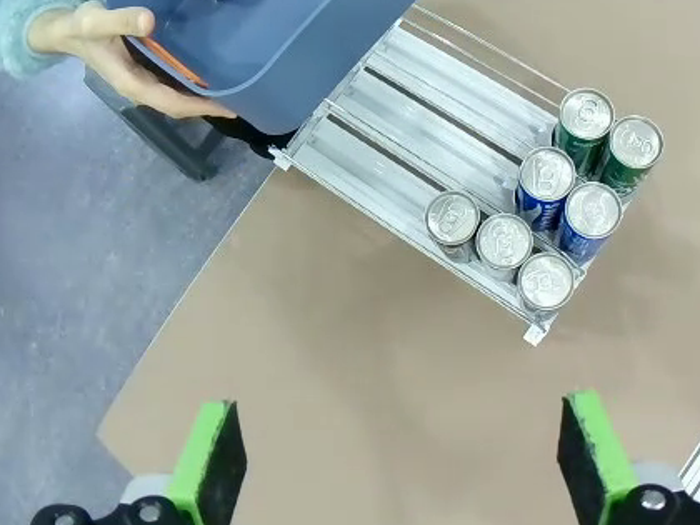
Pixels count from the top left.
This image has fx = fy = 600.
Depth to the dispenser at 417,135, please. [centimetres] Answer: 68.9 centimetres
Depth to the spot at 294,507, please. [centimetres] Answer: 66.5 centimetres
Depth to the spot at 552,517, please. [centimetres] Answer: 59.3 centimetres
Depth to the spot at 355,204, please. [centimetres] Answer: 69.8 centimetres
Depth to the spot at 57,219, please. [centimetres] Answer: 189.9 centimetres
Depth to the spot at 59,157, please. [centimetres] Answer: 194.3 centimetres
